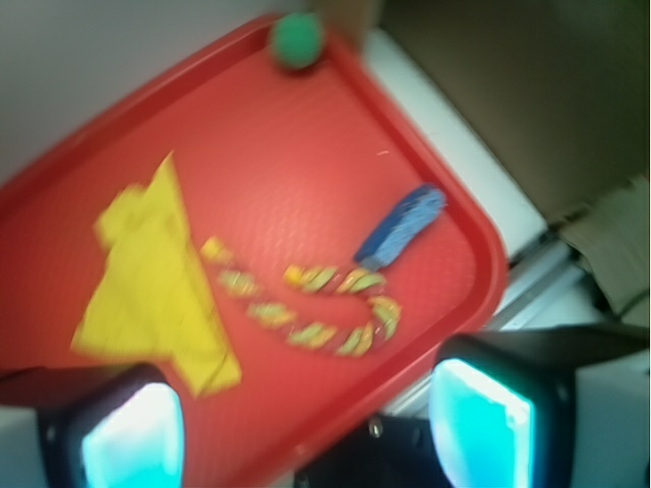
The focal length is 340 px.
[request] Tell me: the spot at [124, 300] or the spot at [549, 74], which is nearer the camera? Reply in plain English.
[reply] Looking at the spot at [124, 300] and the spot at [549, 74], the camera sits closer to the spot at [549, 74].
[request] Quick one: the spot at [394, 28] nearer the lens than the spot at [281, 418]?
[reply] no
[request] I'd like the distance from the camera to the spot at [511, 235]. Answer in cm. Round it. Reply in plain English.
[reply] The spot at [511, 235] lies at roughly 26cm from the camera.
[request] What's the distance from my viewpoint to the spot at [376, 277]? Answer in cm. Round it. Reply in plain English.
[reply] The spot at [376, 277] is at a depth of 24cm.
